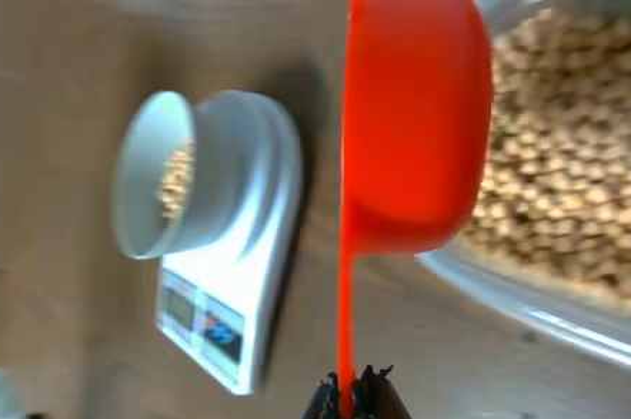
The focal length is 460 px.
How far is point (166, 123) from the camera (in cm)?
35.6
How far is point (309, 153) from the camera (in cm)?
34.3
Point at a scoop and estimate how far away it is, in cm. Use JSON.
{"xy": [417, 99], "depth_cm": 8.7}
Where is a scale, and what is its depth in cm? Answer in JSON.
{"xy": [220, 278], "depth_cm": 36.3}
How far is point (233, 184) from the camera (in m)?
0.32
